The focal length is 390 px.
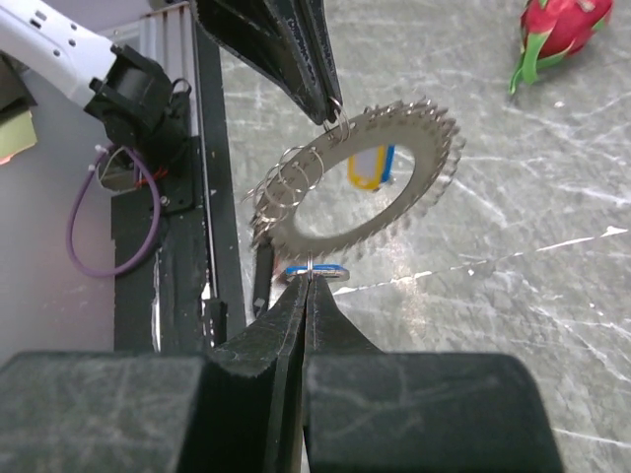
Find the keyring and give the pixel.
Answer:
[367, 197]

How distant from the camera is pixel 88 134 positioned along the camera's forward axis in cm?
56.8

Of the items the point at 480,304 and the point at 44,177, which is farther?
the point at 44,177

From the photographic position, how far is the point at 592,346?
0.378m

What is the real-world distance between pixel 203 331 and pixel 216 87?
1.185 feet

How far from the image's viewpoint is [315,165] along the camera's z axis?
0.623 feet

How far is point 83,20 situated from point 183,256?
47.9 cm

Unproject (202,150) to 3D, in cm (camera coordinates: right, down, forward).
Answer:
(-16.7, -11.7, 53.6)

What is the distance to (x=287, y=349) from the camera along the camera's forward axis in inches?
3.10

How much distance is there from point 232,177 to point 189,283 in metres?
0.148

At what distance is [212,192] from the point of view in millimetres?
508

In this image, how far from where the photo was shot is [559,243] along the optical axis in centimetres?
42.1

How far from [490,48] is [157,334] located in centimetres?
57.3

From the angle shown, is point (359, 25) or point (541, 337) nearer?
point (541, 337)

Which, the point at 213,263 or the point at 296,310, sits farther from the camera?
the point at 213,263

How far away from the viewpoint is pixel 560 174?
451mm

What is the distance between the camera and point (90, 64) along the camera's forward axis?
383 millimetres

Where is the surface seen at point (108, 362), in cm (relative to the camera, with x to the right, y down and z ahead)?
(-1.9, 1.1, 3.4)
